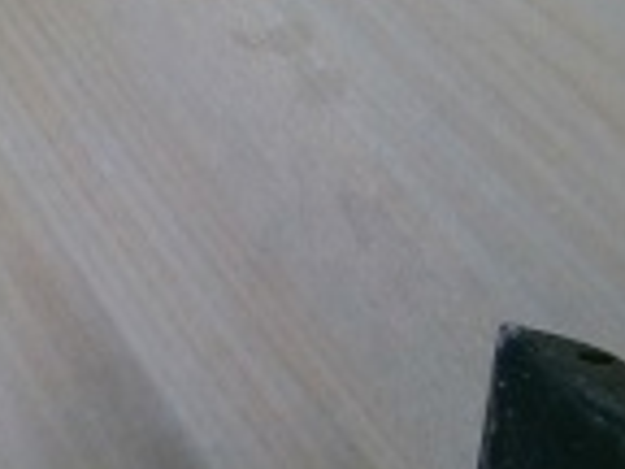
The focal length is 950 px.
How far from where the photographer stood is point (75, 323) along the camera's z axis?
0.456ft

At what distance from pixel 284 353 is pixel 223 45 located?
0.053 metres

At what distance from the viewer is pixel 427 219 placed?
0.494ft

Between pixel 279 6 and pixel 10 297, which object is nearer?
pixel 10 297

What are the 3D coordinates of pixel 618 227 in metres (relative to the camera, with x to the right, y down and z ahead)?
(0.044, 0.000, 0.152)

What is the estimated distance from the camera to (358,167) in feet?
0.502

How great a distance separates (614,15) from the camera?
0.166 metres

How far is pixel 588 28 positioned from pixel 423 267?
5.0cm

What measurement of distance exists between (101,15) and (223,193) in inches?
1.54

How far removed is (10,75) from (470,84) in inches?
2.94

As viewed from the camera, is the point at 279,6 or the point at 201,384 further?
the point at 279,6

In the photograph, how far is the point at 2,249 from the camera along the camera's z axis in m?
0.143

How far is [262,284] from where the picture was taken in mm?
144

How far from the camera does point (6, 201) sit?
5.74 inches

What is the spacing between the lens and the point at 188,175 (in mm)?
150

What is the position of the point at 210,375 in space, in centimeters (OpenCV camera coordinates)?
(-1.5, 2.1, 13.8)

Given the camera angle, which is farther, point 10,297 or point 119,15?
point 119,15

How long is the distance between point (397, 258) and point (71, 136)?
0.055 metres

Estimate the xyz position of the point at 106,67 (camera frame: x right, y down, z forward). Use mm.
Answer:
(-35, -28, 156)

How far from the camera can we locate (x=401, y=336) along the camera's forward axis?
143mm

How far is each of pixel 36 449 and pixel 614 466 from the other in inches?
3.25
